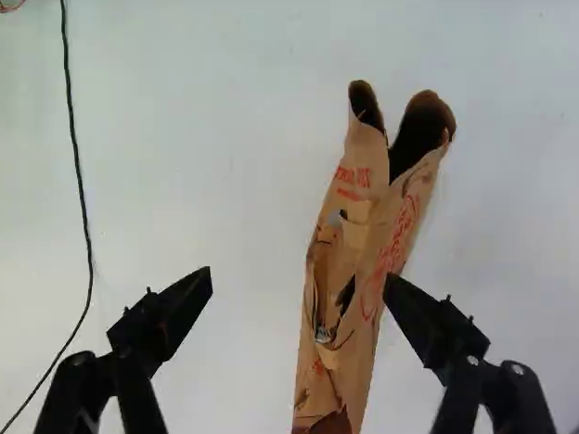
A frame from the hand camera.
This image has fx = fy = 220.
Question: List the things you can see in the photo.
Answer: I can see crumpled brown paper packaging, a thin dark cord, two black gripper fingers and a pale surface.

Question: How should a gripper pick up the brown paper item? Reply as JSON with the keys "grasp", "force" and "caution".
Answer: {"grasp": "close the fingers across its narrow width, near the middle", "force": "gentle", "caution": "the paper is creased and looks torn, so it may crush or rip"}

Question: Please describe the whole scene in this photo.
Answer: A crumpled piece of brown paper packaging with red printing lies on a plain, pale surface, between the two black fingers of a gripper. A thin, dark cord runs down the left side of the picture.

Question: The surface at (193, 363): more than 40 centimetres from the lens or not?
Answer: Yes

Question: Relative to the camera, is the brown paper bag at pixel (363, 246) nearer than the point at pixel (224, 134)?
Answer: Yes

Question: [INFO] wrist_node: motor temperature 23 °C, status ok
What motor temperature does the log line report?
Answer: The log line reports a motor temperature of 23 °C.

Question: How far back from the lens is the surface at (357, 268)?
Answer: 18.6 centimetres

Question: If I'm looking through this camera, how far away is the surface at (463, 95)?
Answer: 40.2 centimetres

